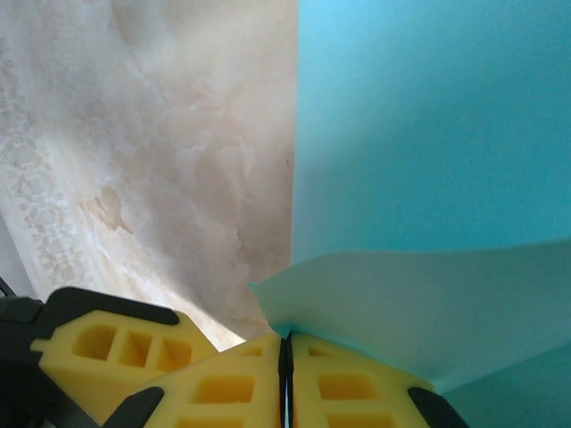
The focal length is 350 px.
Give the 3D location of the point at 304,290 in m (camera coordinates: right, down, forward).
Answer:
(0.005, 0.021, 0.101)

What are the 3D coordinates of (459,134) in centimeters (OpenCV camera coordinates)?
(3.0, -1.5, 6.1)

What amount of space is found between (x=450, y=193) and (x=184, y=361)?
0.317 feet

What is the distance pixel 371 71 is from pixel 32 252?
555mm

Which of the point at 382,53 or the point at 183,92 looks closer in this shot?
the point at 382,53

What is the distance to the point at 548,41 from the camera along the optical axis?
0.158ft

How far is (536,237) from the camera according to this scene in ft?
0.191

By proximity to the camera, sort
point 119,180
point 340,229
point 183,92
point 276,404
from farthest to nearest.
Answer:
point 119,180, point 183,92, point 340,229, point 276,404

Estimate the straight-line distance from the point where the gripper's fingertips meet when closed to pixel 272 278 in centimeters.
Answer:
2.1

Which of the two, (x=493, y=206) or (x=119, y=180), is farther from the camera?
(x=119, y=180)

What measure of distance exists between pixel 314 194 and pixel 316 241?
13 millimetres

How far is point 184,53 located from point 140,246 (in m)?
0.110

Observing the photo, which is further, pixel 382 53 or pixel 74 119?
pixel 74 119

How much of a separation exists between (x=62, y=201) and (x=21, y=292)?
1.623 feet

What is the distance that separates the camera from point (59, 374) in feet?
0.310

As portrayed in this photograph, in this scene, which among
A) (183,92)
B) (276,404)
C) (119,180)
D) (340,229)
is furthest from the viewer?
(119,180)

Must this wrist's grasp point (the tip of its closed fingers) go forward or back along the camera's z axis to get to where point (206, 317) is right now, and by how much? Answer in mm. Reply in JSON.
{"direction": "forward", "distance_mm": 62}

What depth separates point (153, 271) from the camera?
0.182m

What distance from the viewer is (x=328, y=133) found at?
3.10 inches

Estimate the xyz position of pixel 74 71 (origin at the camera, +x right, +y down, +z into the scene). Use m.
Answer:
(-0.101, -0.070, 0.166)

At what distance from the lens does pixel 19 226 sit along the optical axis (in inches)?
18.96

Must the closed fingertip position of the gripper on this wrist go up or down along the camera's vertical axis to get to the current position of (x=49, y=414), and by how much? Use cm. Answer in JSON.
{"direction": "down", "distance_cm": 2.8}

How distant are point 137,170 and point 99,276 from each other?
14.7 cm

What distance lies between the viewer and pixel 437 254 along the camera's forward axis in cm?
7.1

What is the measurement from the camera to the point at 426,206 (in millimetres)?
69

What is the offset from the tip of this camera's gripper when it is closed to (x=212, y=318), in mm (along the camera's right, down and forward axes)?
(-32, 8, 58)

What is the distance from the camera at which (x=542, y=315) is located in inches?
2.42
